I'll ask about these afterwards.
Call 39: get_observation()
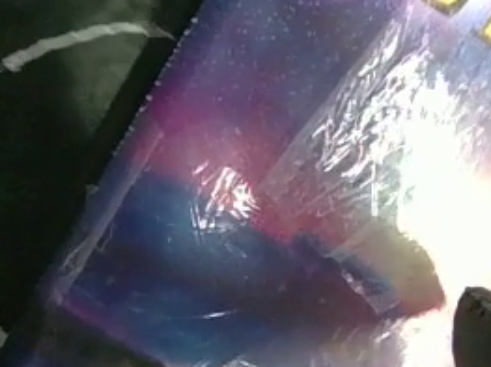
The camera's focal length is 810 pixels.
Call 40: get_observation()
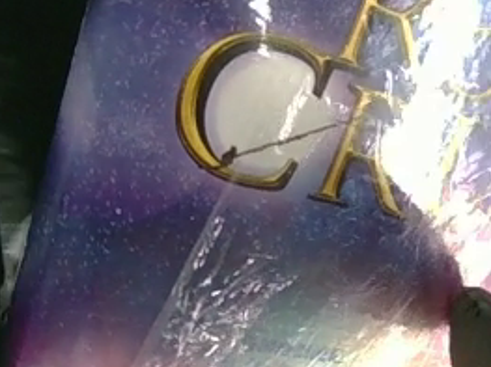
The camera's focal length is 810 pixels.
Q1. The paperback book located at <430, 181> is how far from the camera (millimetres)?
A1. 141 millimetres

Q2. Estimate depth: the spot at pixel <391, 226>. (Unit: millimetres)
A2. 143 millimetres

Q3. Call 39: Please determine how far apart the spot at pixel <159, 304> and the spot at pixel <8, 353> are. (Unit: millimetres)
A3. 31 millimetres

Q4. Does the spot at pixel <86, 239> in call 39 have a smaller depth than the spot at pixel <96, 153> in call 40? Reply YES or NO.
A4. NO

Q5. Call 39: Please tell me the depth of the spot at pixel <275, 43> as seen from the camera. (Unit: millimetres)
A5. 149 millimetres

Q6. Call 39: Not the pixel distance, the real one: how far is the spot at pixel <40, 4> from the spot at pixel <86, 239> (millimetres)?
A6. 43 millimetres

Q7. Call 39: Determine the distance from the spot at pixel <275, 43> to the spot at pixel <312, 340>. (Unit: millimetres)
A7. 58 millimetres

